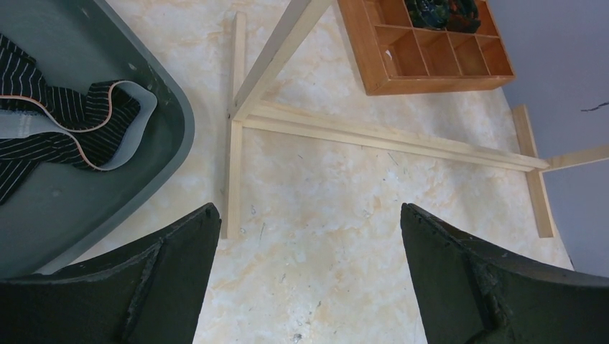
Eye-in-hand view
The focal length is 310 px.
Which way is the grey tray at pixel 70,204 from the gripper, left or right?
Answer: Left.
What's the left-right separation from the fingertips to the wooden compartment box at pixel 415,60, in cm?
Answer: Right by 16.5cm.
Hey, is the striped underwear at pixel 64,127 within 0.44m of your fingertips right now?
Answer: Yep.
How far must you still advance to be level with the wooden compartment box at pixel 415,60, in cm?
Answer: About 36.5cm.
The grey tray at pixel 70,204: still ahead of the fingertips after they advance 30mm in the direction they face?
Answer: Yep.
